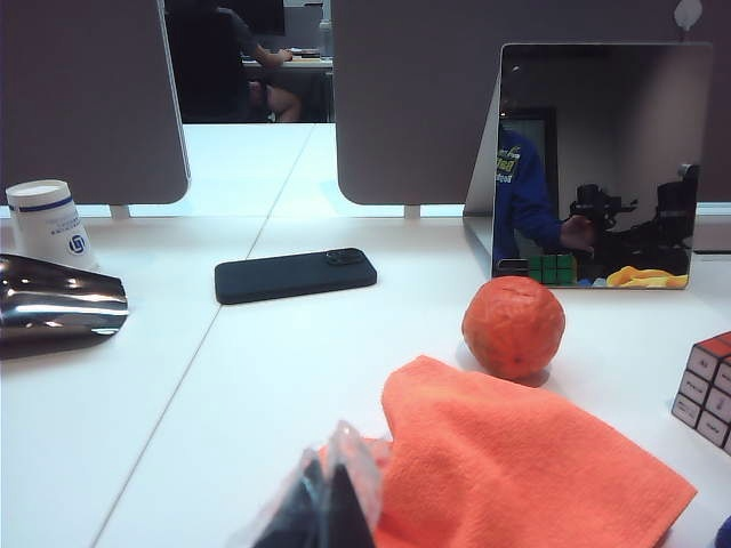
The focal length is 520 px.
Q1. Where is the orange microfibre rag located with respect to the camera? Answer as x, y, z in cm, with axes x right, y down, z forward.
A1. [6.2, 9.5, 26.1]

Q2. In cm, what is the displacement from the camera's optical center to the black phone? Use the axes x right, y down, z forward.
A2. [-12.7, 0.5, 52.2]

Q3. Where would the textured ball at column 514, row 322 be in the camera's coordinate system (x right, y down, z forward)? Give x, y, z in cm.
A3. [9.6, 3.2, 35.6]

